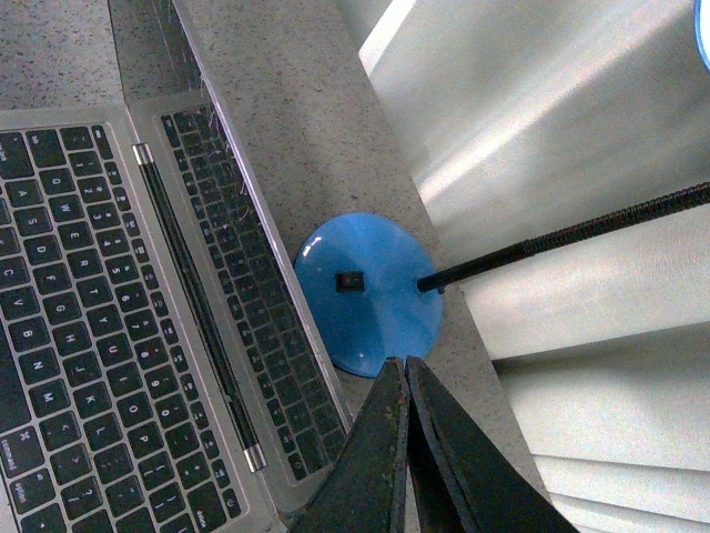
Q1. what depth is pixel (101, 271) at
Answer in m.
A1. Looks like 0.27 metres.

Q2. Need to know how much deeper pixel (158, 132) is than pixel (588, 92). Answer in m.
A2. It's 0.04 metres farther away.

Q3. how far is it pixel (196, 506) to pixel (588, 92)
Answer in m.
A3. Around 0.35 metres, point to point.

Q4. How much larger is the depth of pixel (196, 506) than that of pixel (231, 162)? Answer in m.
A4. Approximately 0.14 metres.

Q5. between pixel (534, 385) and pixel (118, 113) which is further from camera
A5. Pixel (534, 385), it's more distant.

